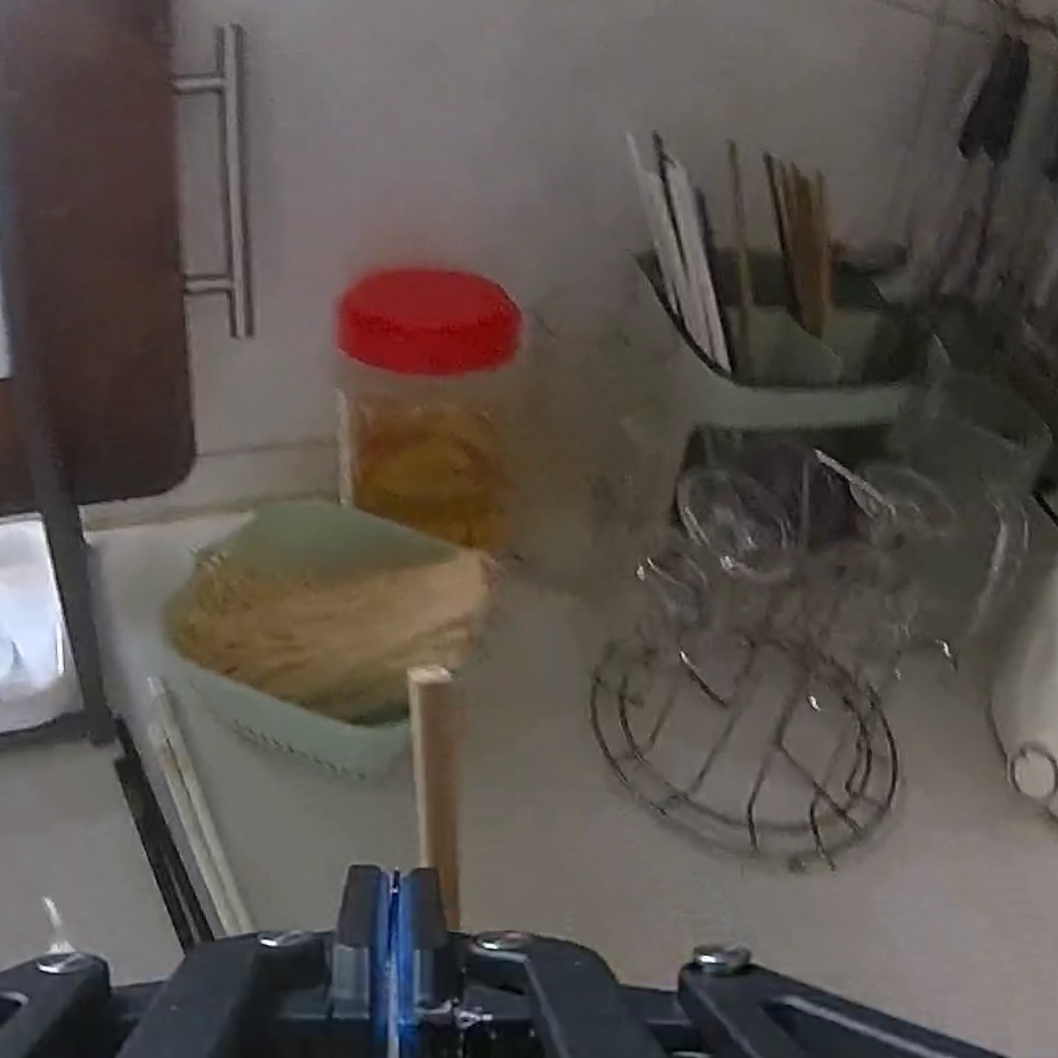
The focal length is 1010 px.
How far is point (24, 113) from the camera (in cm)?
37.7
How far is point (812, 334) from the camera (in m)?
0.53
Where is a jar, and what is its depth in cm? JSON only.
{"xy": [429, 343], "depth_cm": 47.0}
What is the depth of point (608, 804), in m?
0.48
